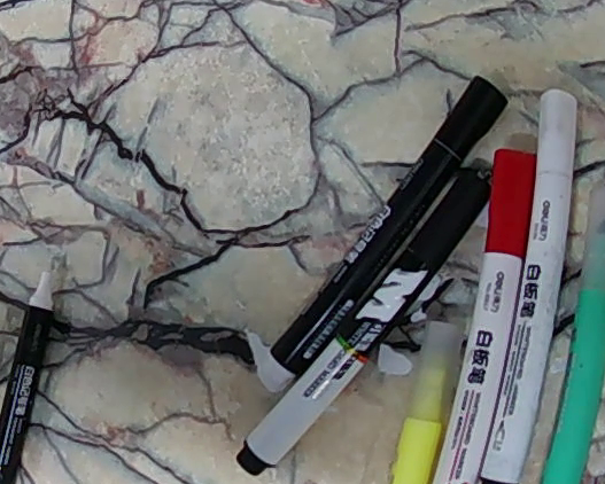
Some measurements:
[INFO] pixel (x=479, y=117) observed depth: 28.9 centimetres
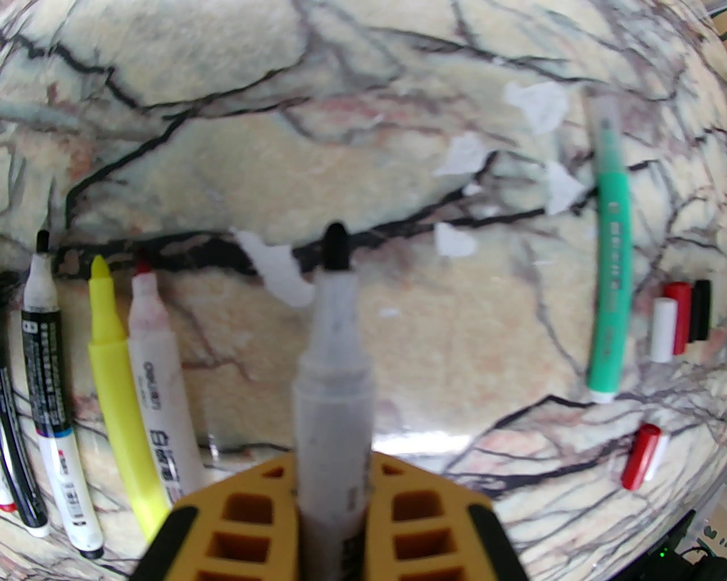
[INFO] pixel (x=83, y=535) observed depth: 9.2 centimetres
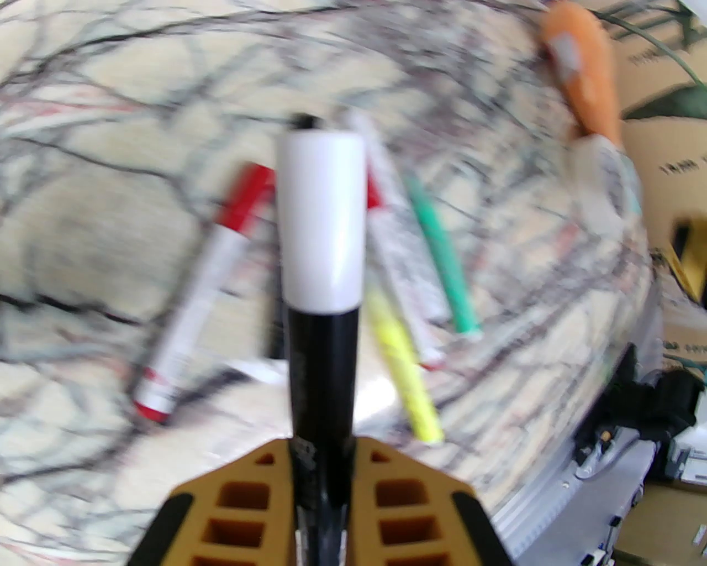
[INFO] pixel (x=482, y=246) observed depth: 25.8 centimetres
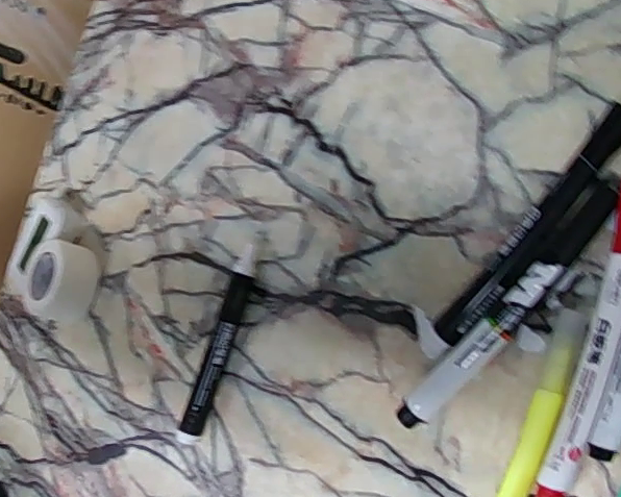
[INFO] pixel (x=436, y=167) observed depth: 36.9 centimetres
